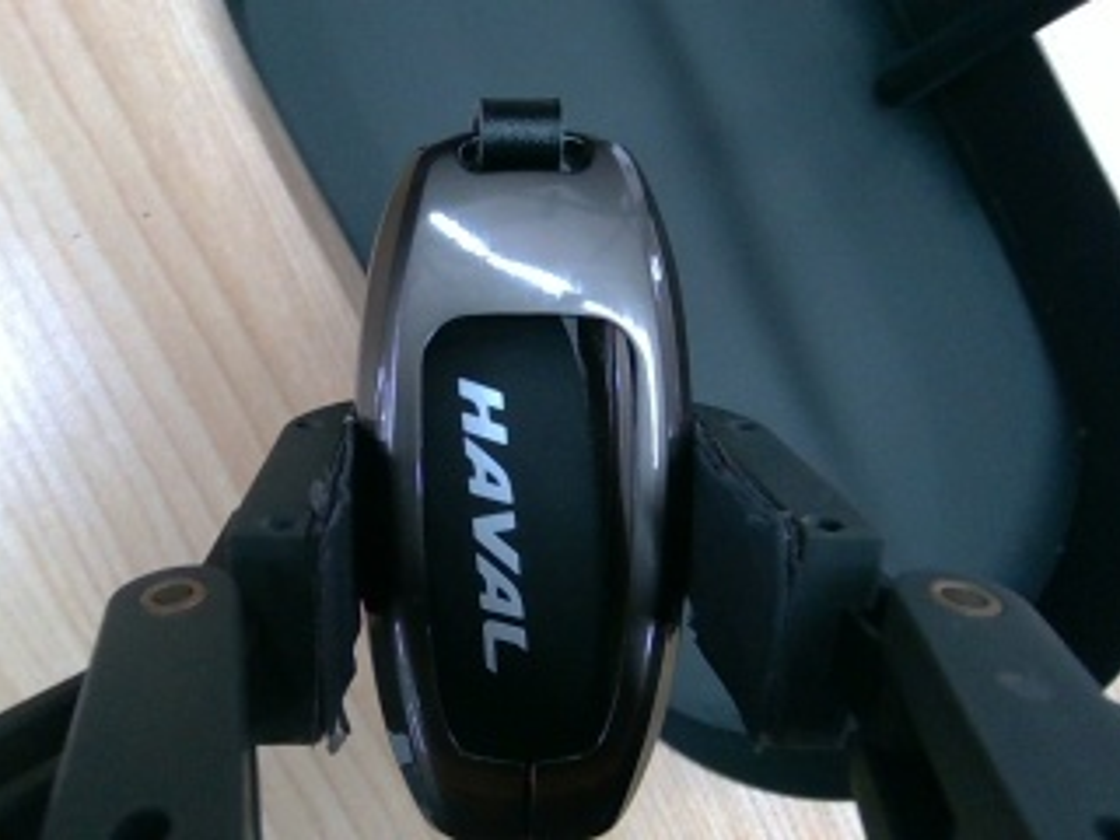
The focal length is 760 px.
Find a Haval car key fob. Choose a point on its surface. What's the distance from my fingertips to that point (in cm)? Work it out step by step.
Where the fingertips would meet: pixel (513, 463), depth ~ 11.2 cm
Haval car key fob: pixel (523, 358), depth ~ 7.8 cm
Ahead = object depth - fingertip depth = 7.8 - 11.2 = -3.4 cm
Right of the fingertips ~ -0.2 cm
Down from the fingertips ~ -1.3 cm
Distance = sqrt(ahead**2 + right**2 + down**2) = sqrt((-3.4)**2 + (-0.2)**2 + (-1.3)**2) = 3.6 cm
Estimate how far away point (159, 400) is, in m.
0.194
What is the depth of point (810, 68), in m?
0.194
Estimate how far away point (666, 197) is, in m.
0.195
